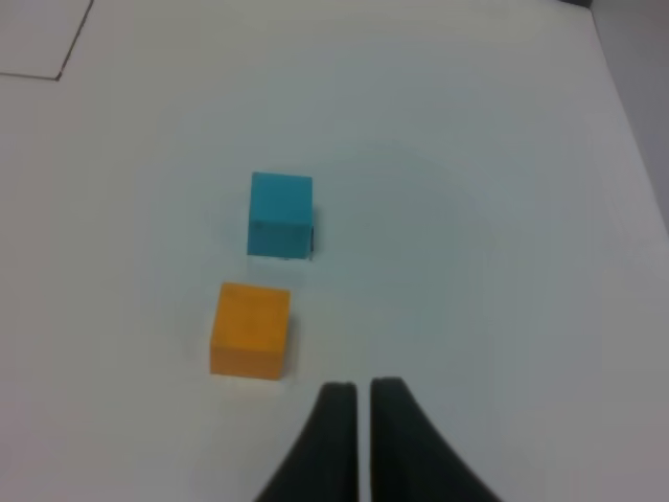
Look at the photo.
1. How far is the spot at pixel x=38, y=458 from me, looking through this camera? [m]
0.330 m
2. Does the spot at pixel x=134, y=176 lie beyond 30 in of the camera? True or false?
False
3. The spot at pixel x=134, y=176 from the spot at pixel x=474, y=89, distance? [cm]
30.1 cm
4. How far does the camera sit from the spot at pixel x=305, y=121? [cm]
50.7 cm
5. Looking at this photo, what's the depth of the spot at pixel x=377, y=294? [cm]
41.9 cm
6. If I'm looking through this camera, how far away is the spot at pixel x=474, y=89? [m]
0.559 m
